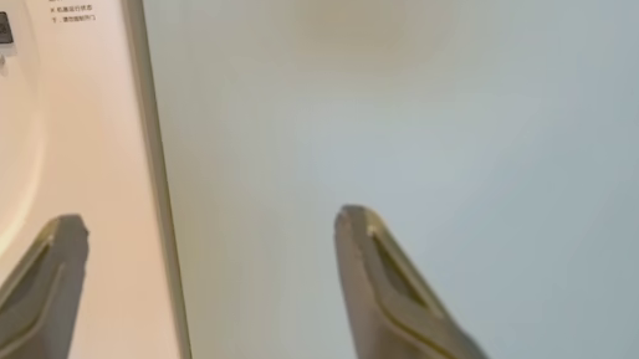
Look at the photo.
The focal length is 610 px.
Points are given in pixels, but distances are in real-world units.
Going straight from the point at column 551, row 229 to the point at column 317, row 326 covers 190 millimetres.
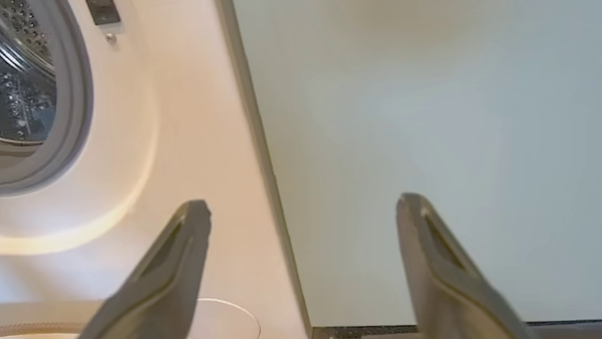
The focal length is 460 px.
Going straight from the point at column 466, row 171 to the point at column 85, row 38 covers 347 millimetres.
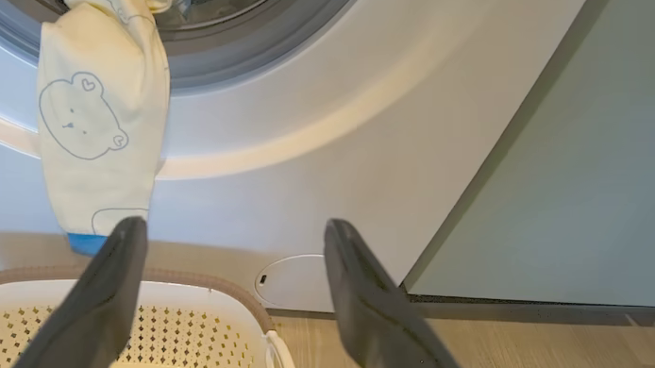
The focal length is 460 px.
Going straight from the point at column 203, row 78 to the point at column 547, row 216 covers 357 millimetres.
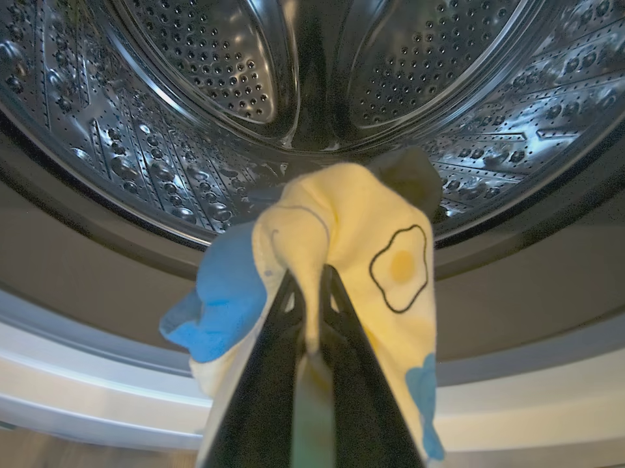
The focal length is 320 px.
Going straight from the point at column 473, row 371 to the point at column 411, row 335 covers 66 millimetres.
